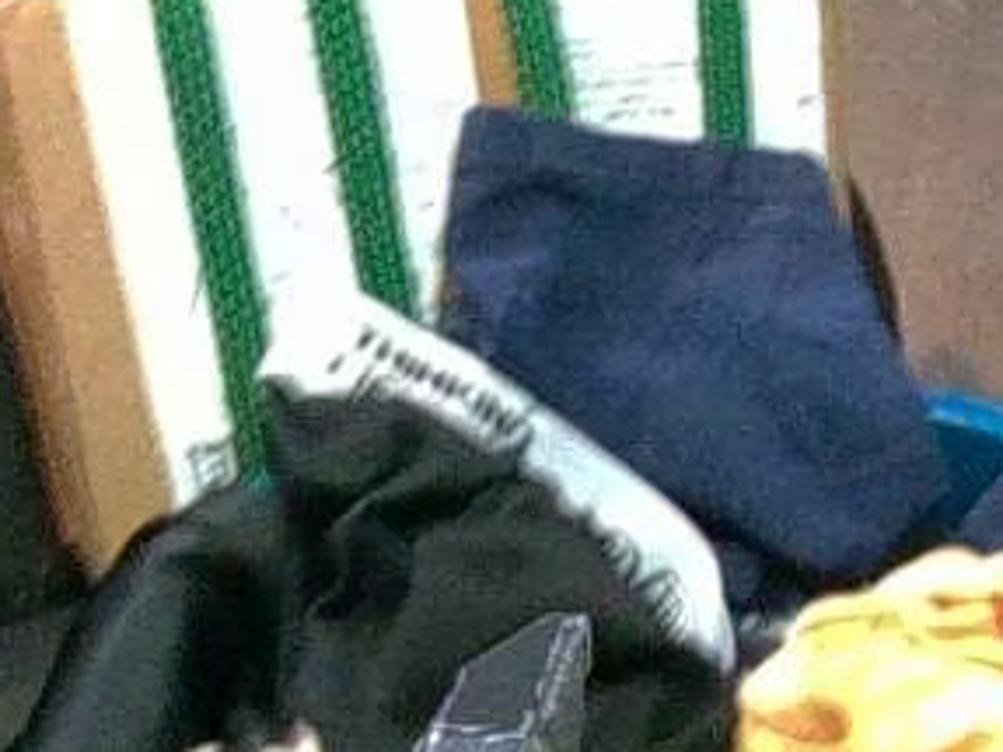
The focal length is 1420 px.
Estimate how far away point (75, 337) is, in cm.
34.6
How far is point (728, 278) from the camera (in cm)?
38.3
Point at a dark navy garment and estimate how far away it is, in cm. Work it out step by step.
Location: (672, 292)
Endpoints: (487, 108), (918, 518)
Apparent size = √((918 - 487)² + (518 - 108)²) = 595 px
True size ≈ 15.3 cm
Distance from the camera = focal length × true size / apparent size = 1420 × 15.3 / 595 = 36.5 cm
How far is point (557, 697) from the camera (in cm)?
9.7
